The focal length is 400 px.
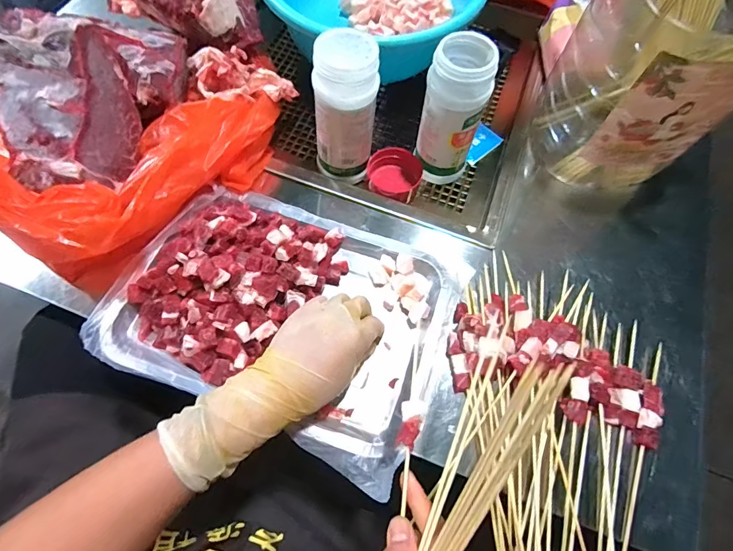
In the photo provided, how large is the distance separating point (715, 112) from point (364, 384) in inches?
16.02

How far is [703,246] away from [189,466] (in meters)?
0.539

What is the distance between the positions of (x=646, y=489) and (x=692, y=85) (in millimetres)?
345

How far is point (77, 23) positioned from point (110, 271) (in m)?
0.231

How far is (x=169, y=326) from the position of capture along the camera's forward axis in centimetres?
35.9

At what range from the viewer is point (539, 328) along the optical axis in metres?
0.364

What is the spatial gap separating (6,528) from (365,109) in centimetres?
41.4

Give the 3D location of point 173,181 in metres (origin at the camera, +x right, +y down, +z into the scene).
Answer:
(-0.189, -0.092, 0.390)

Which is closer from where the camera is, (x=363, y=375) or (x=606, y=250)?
(x=363, y=375)

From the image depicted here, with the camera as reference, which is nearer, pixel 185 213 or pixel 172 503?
pixel 172 503

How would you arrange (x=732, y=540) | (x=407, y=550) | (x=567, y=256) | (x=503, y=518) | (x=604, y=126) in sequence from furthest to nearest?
1. (x=732, y=540)
2. (x=567, y=256)
3. (x=604, y=126)
4. (x=503, y=518)
5. (x=407, y=550)

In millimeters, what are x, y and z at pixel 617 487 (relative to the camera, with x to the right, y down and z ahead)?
(219, 185, 351)

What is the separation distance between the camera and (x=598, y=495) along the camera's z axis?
1.155ft

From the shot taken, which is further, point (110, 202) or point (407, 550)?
point (110, 202)

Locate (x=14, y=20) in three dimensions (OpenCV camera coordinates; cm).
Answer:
(-31.8, -23.0, 35.9)

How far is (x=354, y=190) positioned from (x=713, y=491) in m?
1.033

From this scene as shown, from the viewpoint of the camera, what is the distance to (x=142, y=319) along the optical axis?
0.381 meters

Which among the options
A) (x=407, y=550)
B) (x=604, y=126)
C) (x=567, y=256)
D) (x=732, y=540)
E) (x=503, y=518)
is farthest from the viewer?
(x=732, y=540)

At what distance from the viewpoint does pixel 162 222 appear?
1.320ft

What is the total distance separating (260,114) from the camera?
439 millimetres

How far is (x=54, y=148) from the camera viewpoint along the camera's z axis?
0.365m

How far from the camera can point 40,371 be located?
0.430 meters

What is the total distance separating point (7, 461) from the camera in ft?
1.235
